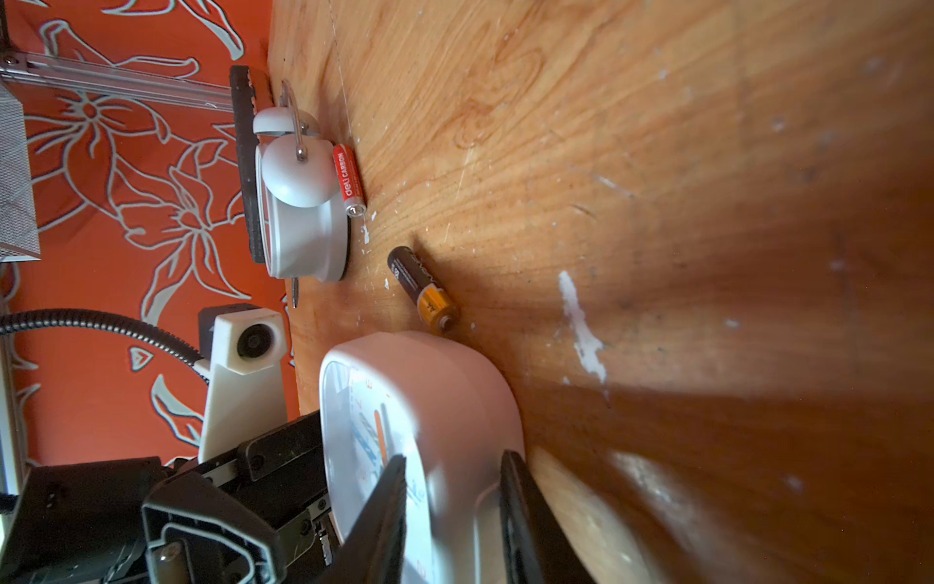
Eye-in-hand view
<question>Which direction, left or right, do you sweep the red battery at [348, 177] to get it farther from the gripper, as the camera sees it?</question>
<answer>left</answer>
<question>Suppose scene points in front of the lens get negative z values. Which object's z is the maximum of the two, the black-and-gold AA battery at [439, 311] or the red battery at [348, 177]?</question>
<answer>the black-and-gold AA battery</answer>
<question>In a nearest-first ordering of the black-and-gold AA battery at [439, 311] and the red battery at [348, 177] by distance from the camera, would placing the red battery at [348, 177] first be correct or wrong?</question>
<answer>wrong</answer>
